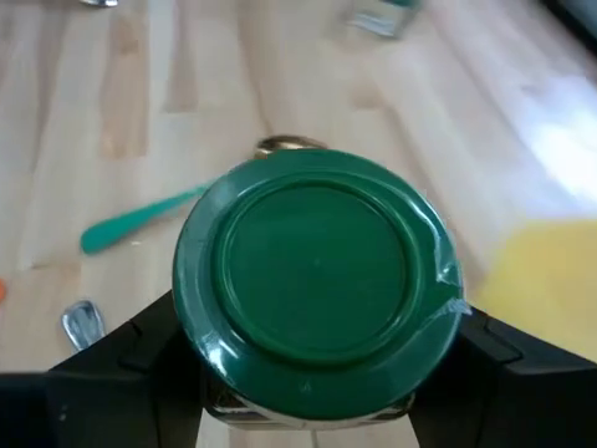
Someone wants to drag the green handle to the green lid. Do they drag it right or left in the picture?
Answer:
Right
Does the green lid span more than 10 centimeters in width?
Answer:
No
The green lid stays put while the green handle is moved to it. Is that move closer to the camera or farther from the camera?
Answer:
Closer
